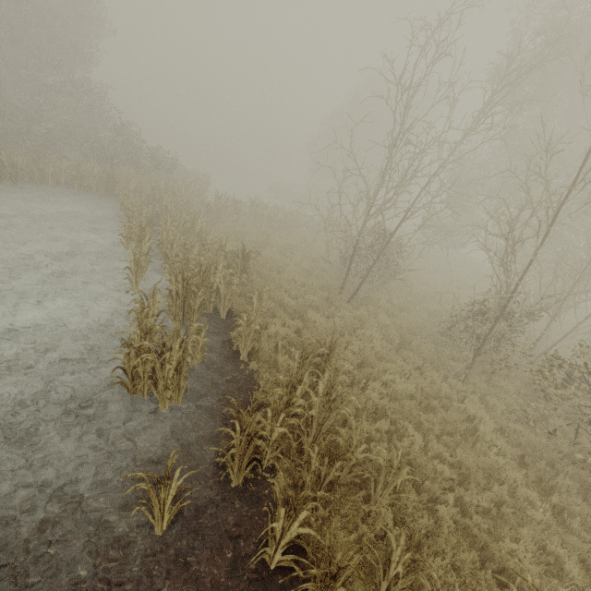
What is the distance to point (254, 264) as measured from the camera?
1411 cm

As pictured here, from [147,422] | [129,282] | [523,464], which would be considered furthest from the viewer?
[129,282]

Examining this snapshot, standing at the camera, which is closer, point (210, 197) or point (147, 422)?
point (147, 422)

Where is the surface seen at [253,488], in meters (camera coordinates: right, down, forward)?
(-0.69, 3.17, 4.84)

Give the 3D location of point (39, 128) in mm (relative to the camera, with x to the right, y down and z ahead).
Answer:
(-19525, -12700, 22516)

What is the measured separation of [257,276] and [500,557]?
434 inches

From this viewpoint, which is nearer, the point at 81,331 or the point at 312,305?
the point at 81,331

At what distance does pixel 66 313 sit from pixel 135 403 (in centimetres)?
400

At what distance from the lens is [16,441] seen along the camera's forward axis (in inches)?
186

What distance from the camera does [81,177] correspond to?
19.1 meters

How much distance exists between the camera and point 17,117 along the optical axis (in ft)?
74.2

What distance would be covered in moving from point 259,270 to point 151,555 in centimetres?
1030

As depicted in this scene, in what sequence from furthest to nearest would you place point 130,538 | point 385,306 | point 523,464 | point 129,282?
1. point 385,306
2. point 129,282
3. point 523,464
4. point 130,538

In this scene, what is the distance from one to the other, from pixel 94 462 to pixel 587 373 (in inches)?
394

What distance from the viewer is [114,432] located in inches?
205

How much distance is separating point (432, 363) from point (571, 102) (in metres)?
20.3

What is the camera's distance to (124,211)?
51.9ft

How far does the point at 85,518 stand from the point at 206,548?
1.70 meters

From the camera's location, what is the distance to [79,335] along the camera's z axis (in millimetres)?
7301

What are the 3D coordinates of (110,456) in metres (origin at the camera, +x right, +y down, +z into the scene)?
(-3.03, 2.64, 4.84)

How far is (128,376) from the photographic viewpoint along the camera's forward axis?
5.76 metres

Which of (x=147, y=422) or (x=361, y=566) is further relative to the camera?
(x=147, y=422)

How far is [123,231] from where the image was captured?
12227mm
